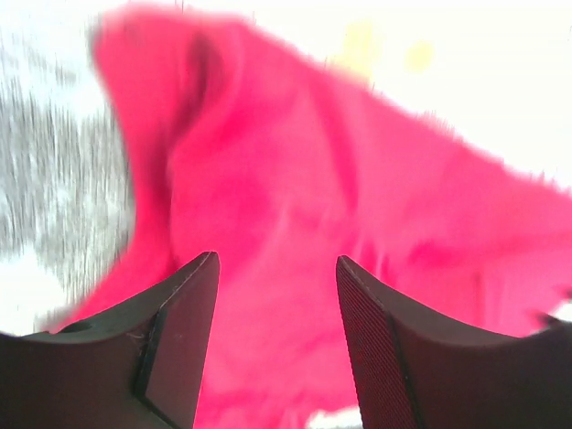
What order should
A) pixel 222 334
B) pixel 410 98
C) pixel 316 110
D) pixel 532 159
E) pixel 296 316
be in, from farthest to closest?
pixel 532 159, pixel 296 316, pixel 222 334, pixel 410 98, pixel 316 110

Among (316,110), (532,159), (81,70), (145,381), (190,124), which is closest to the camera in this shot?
(145,381)

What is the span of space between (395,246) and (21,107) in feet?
0.80

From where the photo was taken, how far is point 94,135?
15.3cm

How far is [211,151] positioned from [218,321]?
4.77 inches

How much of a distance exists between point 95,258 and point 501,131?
0.28 metres

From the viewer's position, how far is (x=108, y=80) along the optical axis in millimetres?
145

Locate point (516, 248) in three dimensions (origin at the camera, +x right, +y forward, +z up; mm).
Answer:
(231, 361, -34)

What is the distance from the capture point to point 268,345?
0.909 ft

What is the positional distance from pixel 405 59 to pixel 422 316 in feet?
0.53

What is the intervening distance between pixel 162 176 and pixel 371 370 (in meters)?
0.13

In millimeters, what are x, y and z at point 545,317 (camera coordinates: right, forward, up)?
(352, 489, -141)

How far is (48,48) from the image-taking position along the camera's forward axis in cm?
13.1

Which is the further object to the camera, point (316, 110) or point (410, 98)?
point (410, 98)

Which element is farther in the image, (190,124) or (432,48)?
(432,48)

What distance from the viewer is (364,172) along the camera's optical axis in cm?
22.7

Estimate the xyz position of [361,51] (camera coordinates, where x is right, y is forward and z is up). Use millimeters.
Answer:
(39, 185, 83)

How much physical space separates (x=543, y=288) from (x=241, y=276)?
40.6 cm

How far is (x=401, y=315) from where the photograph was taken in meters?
0.08

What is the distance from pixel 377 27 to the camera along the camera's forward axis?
182 millimetres

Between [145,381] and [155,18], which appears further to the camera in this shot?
[155,18]

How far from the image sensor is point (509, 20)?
21.4 cm

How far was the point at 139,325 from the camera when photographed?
0.07m
